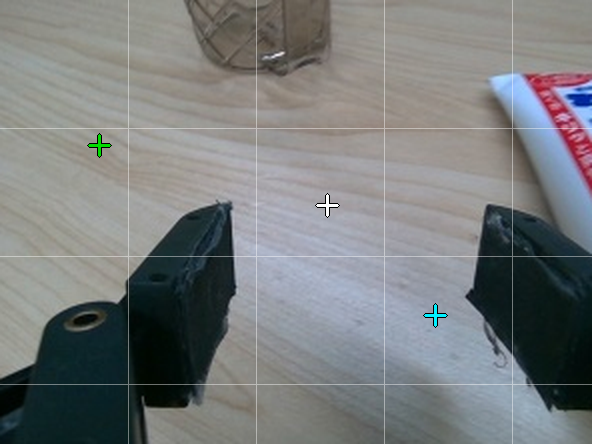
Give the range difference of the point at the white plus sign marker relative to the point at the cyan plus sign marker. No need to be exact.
approximately 0.03 m

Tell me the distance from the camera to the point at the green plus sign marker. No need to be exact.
approximately 0.21 m

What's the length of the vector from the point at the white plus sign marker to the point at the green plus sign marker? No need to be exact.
approximately 0.11 m

